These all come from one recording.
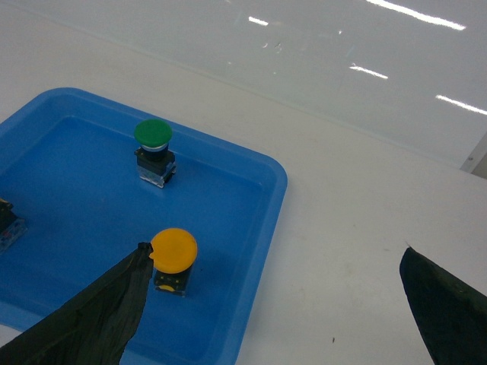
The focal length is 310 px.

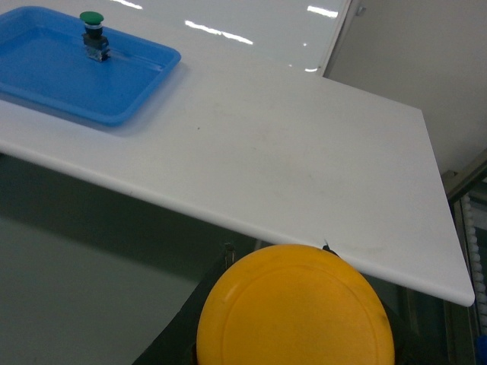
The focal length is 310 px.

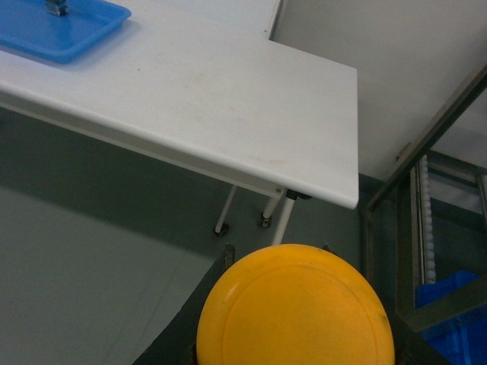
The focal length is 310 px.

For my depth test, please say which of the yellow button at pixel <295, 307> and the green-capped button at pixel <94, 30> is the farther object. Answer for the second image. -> green-capped button
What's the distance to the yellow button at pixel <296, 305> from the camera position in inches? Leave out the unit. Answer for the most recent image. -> 2.5
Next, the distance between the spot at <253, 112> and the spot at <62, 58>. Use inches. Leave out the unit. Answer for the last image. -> 13.7
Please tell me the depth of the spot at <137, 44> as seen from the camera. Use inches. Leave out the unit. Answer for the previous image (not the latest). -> 23.3
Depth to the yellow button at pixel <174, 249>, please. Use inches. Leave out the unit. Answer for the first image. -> 9.4
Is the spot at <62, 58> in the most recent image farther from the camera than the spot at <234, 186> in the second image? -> yes
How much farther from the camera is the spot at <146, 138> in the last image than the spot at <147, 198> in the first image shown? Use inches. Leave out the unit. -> 5.9
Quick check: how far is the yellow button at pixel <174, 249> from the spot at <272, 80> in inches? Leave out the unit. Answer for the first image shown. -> 14.1
